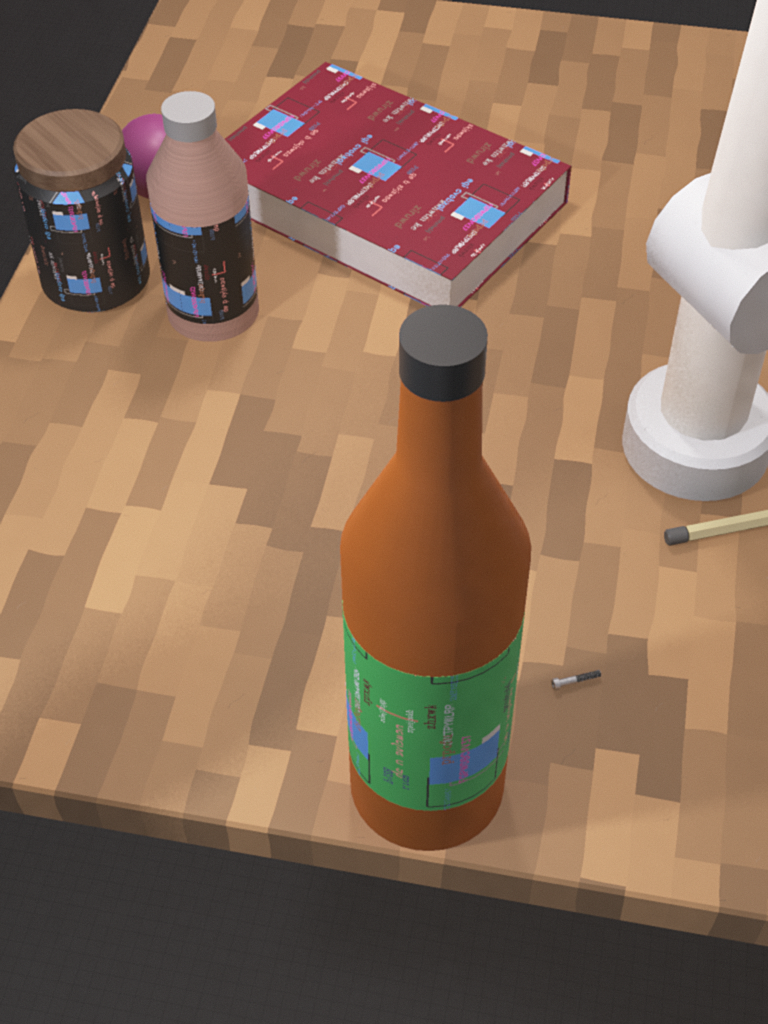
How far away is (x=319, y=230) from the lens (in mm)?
971

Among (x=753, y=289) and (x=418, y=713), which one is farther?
(x=753, y=289)

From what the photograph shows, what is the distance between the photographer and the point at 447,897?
58.49 inches

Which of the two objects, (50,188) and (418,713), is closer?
(418,713)

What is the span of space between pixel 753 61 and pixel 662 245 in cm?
11.7

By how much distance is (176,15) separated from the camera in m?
1.168

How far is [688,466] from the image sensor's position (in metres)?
0.821

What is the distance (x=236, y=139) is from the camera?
1013 millimetres

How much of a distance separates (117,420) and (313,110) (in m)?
0.290

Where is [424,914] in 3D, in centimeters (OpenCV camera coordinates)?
(4.0, 40.1, 147.4)

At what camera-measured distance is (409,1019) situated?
4.615 feet

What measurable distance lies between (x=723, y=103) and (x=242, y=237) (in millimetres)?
416

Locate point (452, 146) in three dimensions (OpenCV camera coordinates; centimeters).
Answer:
(4.7, -24.8, 100.7)

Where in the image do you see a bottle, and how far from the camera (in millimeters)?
(433, 603), 560 millimeters

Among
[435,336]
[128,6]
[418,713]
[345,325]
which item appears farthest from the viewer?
[128,6]

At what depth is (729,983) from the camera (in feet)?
4.684

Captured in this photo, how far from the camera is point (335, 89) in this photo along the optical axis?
1050mm

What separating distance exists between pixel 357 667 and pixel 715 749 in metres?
0.223
